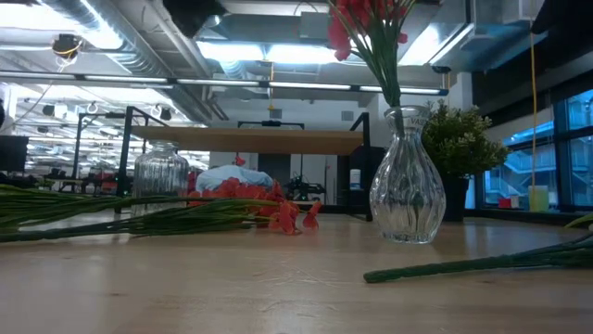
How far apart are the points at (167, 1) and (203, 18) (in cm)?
5.7
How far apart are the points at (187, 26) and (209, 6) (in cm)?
10.2
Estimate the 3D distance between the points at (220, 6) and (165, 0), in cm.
8.5
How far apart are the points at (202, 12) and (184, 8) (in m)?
0.022
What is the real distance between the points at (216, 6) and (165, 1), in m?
0.081
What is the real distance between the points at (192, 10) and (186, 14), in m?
0.016
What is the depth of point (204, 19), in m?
0.421
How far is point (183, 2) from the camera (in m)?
0.351
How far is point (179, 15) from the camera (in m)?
0.366
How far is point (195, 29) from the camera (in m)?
0.420
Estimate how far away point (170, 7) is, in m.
0.357
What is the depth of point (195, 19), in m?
0.420
